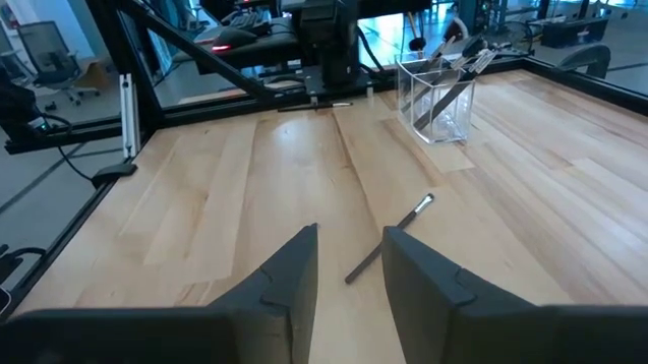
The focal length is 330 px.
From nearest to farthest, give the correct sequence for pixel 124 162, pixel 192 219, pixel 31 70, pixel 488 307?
1. pixel 488 307
2. pixel 192 219
3. pixel 124 162
4. pixel 31 70

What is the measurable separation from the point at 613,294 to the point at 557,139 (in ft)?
0.78

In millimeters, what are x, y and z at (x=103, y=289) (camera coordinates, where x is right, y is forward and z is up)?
(-200, 295, -97)

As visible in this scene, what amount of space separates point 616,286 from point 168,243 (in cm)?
38.2

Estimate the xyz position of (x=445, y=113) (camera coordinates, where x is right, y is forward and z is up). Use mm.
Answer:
(163, 446, 92)

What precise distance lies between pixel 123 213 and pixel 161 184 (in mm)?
63

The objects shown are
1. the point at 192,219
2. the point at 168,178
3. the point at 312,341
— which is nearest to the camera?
the point at 312,341

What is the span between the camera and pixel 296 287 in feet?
0.21

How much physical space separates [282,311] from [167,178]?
455mm

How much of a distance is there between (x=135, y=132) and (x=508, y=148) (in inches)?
22.21

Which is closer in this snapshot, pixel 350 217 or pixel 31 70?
pixel 350 217

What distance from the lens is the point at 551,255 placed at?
264 millimetres

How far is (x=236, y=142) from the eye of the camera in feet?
1.72

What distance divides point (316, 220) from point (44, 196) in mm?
2620

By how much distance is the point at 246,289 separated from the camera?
63 mm

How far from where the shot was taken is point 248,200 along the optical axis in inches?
15.12

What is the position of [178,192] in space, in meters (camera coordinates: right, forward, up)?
(-0.186, 0.420, -0.014)

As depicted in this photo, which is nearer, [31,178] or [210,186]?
[210,186]

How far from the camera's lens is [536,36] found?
3.56m

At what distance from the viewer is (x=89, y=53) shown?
13.444 ft

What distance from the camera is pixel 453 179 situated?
36.7 cm

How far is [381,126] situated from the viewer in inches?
19.91
